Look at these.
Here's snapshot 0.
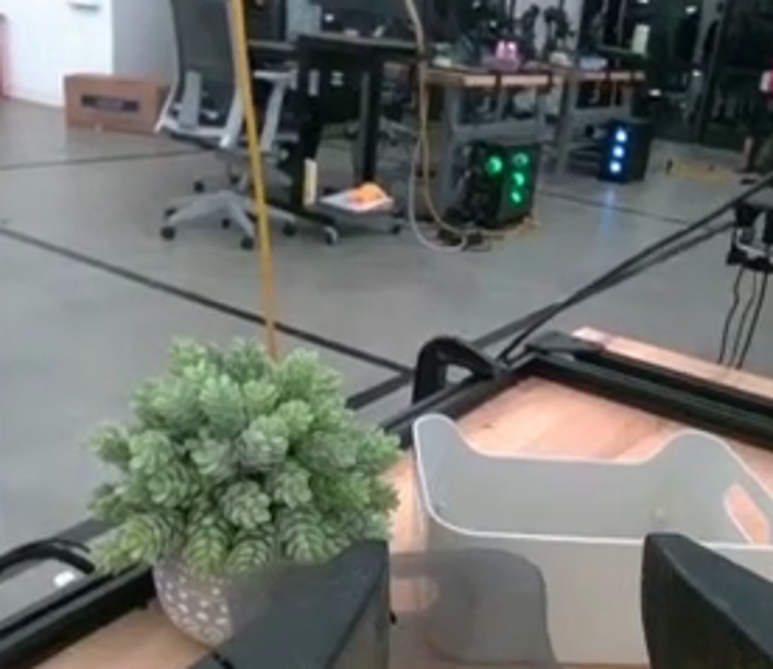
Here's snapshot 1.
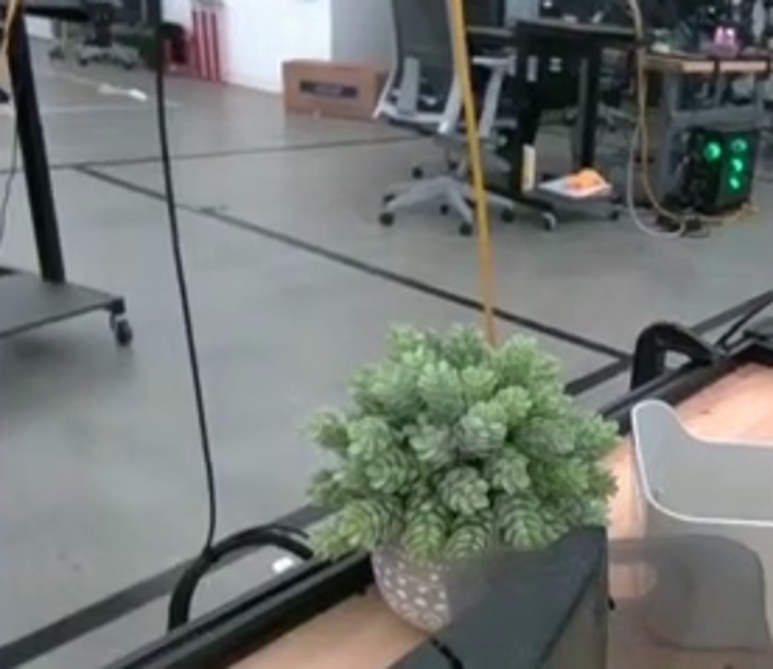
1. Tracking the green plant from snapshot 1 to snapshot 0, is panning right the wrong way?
Yes
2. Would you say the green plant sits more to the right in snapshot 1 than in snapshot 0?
Yes
